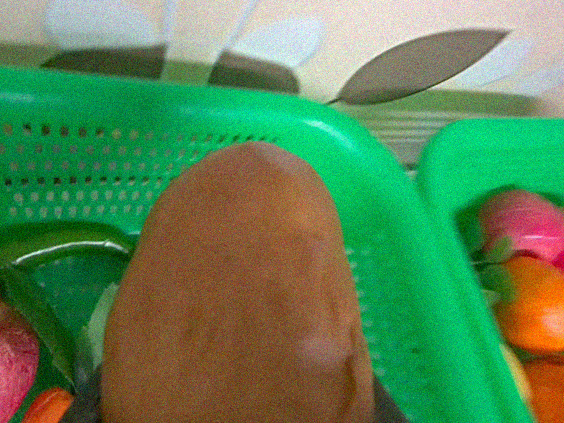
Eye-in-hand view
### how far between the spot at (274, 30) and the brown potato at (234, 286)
18.1 centimeters

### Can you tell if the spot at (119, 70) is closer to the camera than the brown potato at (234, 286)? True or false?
false

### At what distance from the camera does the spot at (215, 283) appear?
7.2 centimeters

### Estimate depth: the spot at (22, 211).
18.8 centimeters

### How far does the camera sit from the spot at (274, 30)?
21.7 centimeters

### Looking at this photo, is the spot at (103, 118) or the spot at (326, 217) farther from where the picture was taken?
the spot at (103, 118)

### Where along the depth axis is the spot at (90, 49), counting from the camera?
19.0 centimeters

